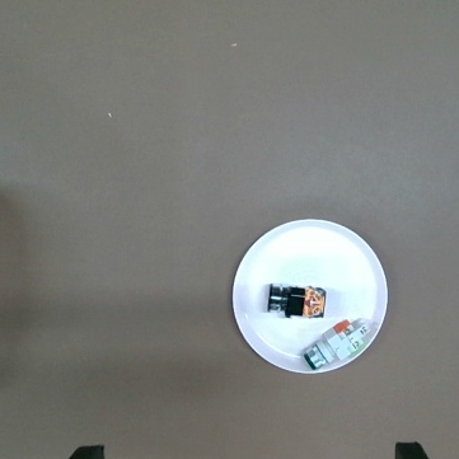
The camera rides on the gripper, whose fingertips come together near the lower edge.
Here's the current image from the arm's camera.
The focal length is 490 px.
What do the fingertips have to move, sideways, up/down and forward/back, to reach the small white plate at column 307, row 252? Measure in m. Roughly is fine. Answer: right by 0.04, then up by 0.04, then forward by 0.44
